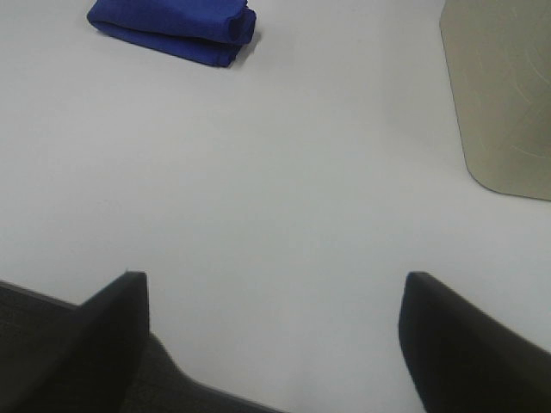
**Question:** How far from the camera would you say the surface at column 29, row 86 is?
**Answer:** 42.6 centimeters

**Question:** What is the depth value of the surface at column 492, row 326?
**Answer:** 8.8 centimeters

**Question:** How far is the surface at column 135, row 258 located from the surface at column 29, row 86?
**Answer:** 22.4 centimeters

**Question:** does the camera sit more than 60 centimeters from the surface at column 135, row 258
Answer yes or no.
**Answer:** No

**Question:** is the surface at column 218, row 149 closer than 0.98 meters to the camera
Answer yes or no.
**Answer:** Yes

